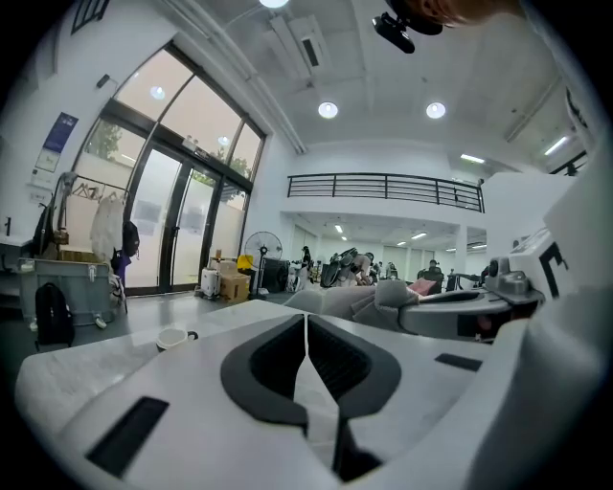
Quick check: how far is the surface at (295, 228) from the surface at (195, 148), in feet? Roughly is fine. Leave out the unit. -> 14
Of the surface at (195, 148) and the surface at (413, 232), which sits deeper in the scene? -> surface at (413, 232)
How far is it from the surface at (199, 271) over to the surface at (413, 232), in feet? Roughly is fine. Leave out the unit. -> 20
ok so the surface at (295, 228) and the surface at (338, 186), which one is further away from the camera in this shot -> surface at (295, 228)
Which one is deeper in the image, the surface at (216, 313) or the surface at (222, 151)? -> surface at (222, 151)
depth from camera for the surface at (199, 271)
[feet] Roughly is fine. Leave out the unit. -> 8
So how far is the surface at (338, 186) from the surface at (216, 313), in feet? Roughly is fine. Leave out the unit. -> 14
